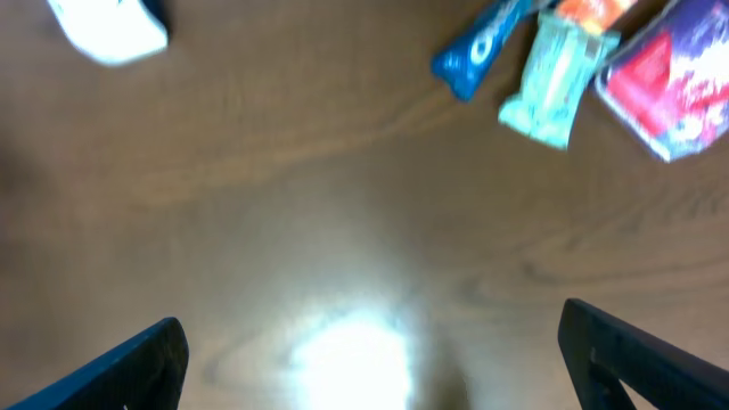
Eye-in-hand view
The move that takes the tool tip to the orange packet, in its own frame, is 24 cm right, 9 cm up and 36 cm forward.
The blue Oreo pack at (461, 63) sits 37 cm from the gripper's fingertips.
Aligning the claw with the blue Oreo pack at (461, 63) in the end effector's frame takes 10 cm right and 4 cm up.
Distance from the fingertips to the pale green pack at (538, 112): 38 cm.
